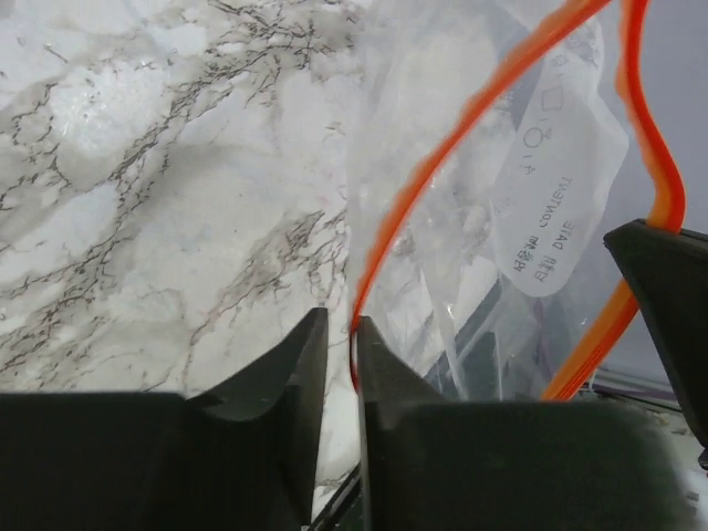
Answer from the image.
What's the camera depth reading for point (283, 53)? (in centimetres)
30.2 centimeters
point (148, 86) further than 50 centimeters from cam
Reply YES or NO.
NO
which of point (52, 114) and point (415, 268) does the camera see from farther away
Point (415, 268)
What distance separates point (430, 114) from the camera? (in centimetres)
41.1 centimeters
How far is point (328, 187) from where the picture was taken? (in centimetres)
33.9 centimeters
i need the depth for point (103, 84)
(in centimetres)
23.1 centimeters
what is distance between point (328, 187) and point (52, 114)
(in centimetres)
18.0 centimeters
